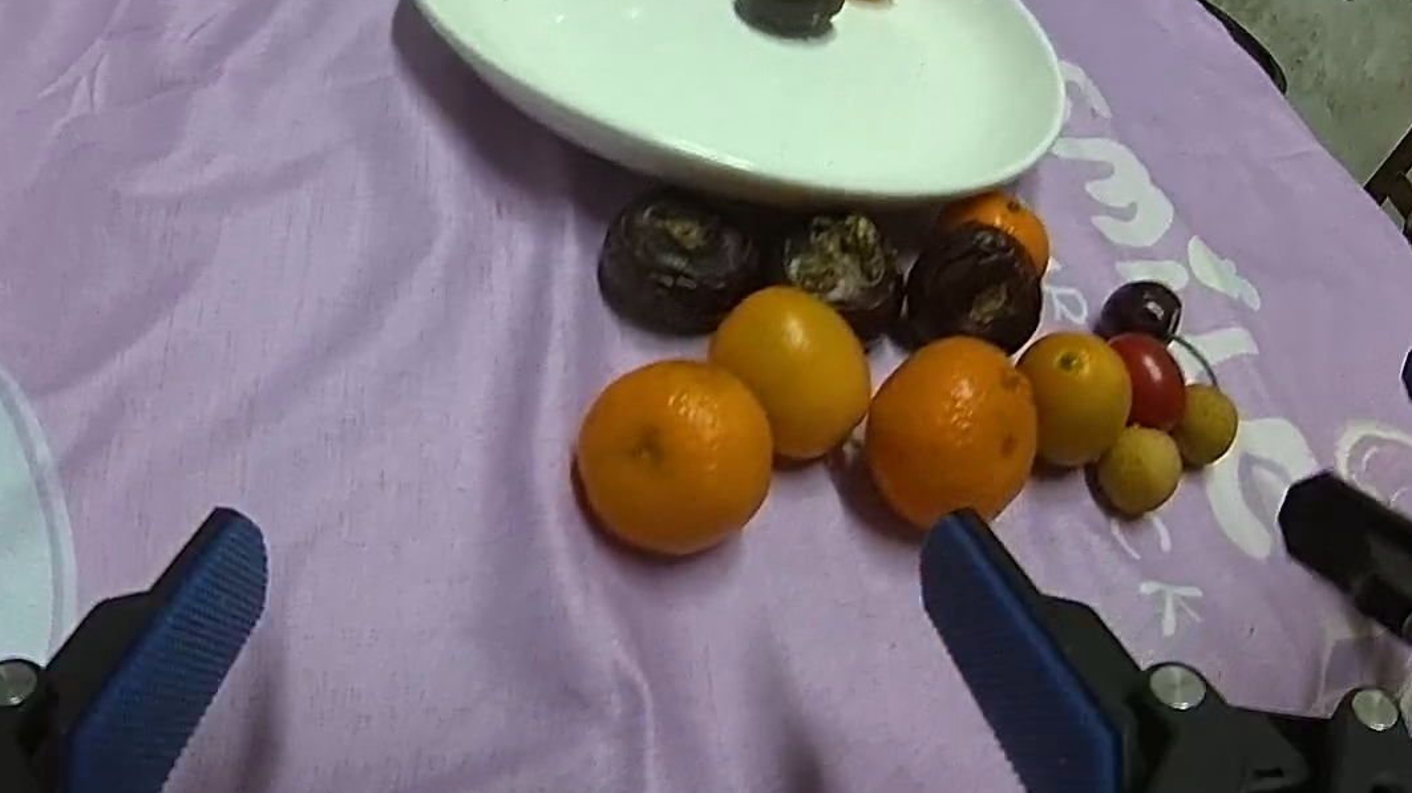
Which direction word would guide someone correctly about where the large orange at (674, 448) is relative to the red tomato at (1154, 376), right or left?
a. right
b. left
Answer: b
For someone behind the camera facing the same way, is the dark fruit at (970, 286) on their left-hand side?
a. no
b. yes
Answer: a
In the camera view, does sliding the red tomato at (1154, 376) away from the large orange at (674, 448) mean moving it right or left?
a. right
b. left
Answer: a
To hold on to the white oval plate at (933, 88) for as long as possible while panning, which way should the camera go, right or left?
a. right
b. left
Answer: a
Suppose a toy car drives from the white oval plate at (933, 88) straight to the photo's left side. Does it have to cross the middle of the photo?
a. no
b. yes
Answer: b
